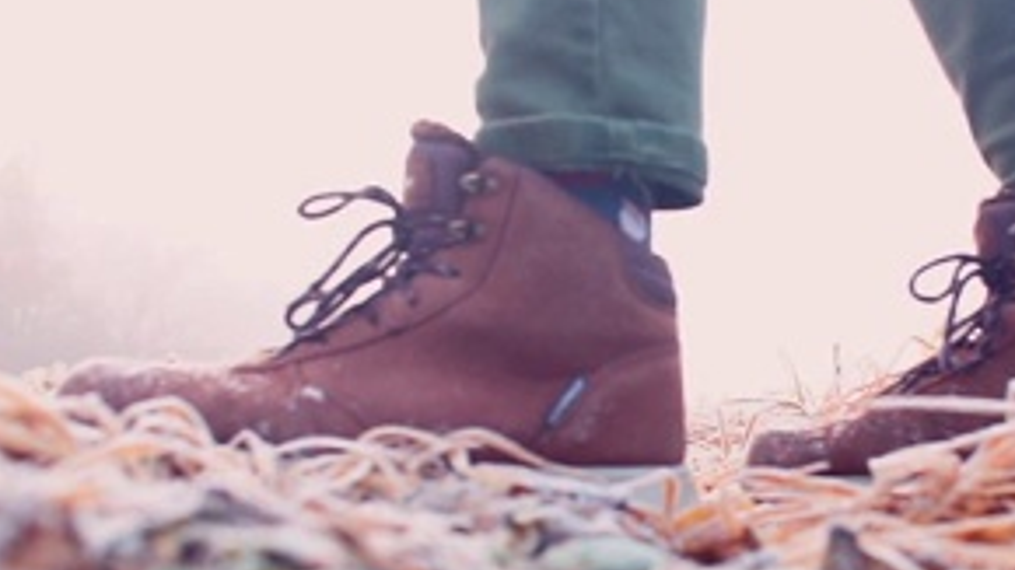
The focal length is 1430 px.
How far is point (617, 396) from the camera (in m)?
0.703
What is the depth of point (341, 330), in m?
0.703
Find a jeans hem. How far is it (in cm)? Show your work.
Position in the image: (607, 152)
Edge pixels: (477, 131), (705, 169)
Size in the image = √((705 − 477)² + (169 − 131)²) = 231 px
Physical size ≈ 11.3 cm
Distance from the camera = focal length × physical size / size in the image = 1430 × 11.3 / 231 = 70.0 cm
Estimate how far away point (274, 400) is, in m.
0.678
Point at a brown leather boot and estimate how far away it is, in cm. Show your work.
Position in the image: (460, 326)
Edge pixels: (61, 389), (670, 305)
Size in the image = √((670 − 61)² + (389 − 305)²) = 615 px
Physical size ≈ 29.8 cm
Distance from the camera = focal length × physical size / size in the image = 1430 × 29.8 / 615 = 69.3 cm
